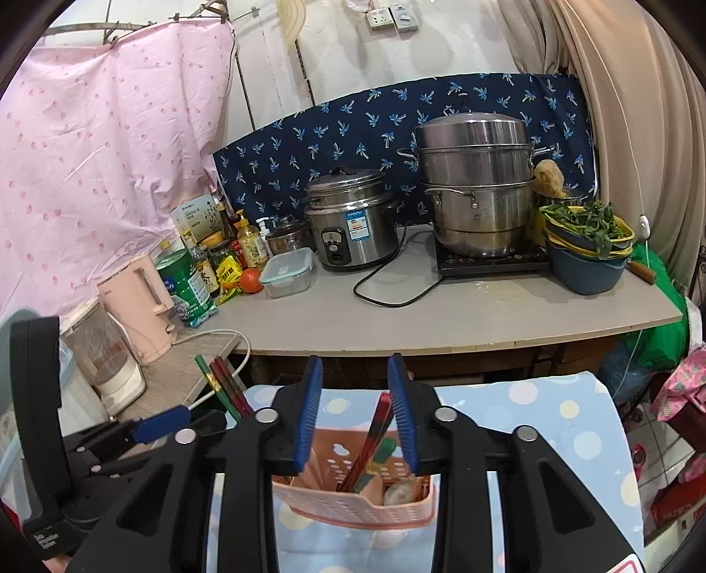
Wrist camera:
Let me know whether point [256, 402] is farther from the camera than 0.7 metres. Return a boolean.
false
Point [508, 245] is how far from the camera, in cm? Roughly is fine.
The depth is 55 centimetres.
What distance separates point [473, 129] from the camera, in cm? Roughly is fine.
Its depth is about 42 centimetres.
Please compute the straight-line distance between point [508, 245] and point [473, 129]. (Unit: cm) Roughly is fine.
Somewhere around 27 centimetres.
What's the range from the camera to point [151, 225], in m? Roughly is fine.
0.72 metres, roughly.
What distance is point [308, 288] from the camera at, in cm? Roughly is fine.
It's roughly 74 centimetres from the lens.
